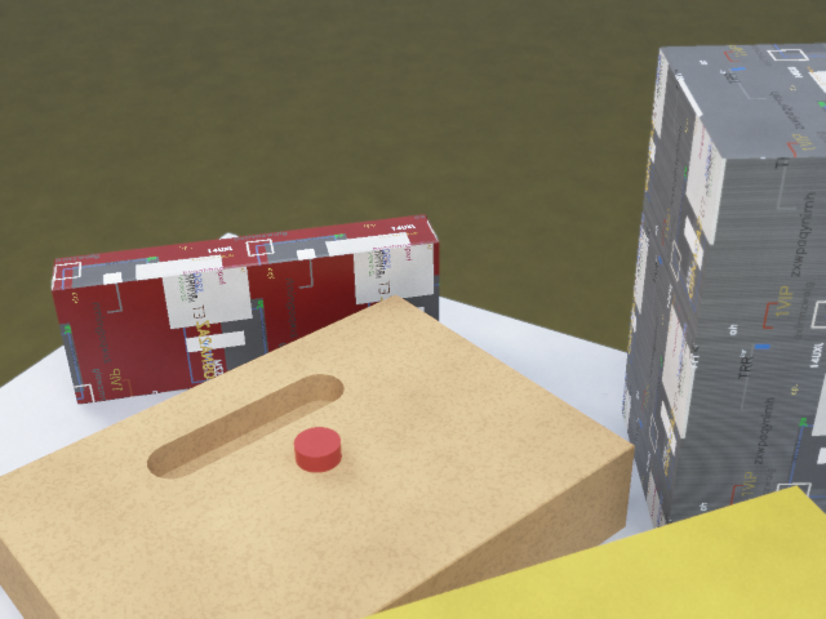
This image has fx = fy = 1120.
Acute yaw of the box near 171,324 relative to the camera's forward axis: 78°
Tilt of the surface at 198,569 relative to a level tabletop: 0°
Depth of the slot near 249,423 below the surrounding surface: 1.3cm
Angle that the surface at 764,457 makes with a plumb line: 0°
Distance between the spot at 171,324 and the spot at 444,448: 14.7cm
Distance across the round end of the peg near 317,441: 1.7cm
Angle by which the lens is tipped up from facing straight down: 57°
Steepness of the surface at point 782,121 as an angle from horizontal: 0°
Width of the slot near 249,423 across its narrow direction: 2.0cm
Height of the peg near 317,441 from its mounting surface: 0.7cm
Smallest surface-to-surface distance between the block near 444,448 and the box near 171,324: 0.6cm
